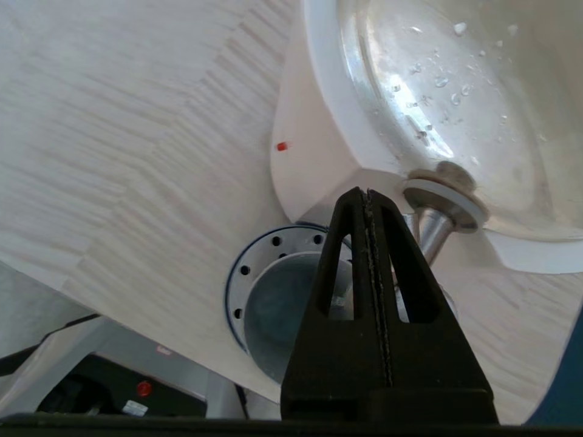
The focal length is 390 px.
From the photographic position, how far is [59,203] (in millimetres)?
356

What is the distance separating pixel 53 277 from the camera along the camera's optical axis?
13.71 inches

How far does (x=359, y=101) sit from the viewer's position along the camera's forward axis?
0.14 meters

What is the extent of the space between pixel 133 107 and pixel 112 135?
0.03 meters

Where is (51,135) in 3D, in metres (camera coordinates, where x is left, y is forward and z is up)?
(0.210, 0.362, 0.073)

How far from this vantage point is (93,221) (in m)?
0.36

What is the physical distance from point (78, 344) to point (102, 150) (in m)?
0.63

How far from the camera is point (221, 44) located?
39.2 centimetres

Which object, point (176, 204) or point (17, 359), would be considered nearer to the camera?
point (176, 204)

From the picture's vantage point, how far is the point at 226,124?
38.3cm

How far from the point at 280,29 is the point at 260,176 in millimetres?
156

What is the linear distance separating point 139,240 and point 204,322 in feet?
0.31

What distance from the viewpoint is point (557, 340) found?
0.39 m

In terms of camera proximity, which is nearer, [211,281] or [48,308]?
[211,281]

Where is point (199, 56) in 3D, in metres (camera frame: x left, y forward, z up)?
(0.089, 0.388, 0.157)

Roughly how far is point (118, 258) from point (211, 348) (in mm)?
114

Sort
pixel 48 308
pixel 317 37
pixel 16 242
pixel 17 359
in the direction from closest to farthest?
pixel 317 37, pixel 16 242, pixel 17 359, pixel 48 308

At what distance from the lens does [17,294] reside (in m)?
1.10

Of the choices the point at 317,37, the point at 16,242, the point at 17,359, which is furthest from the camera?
the point at 17,359

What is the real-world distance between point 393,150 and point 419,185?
0.02 metres

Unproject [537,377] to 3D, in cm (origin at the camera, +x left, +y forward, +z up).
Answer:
(-25.7, 38.4, -16.7)

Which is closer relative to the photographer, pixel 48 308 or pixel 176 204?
pixel 176 204

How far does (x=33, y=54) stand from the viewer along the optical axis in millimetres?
367
